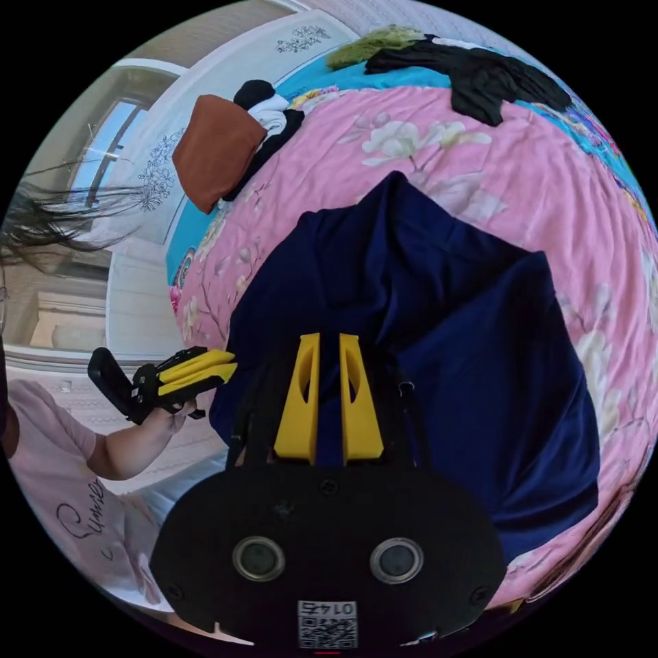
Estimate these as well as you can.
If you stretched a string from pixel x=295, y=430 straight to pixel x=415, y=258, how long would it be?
around 136 millimeters

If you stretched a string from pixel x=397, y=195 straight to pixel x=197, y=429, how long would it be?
around 1588 millimeters

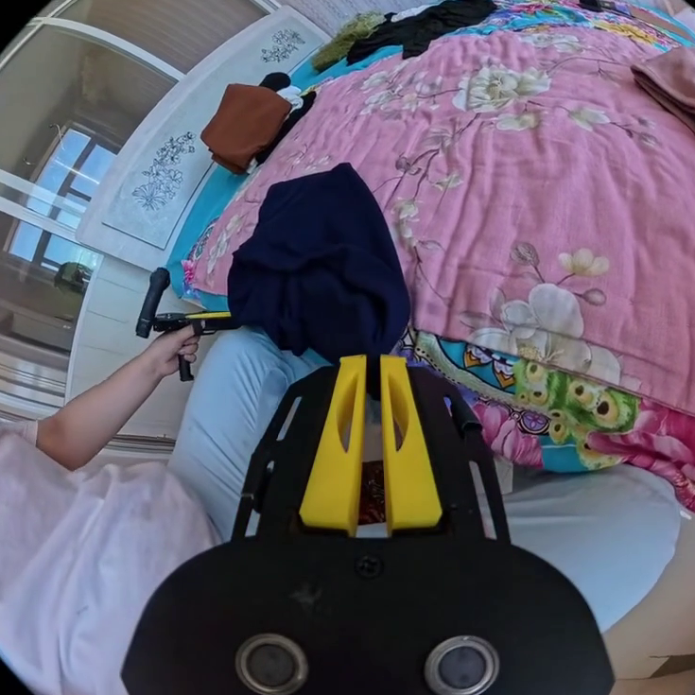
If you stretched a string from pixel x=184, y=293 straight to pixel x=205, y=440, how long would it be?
around 645 millimeters

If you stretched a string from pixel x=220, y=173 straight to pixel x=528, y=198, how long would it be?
around 1081 millimeters

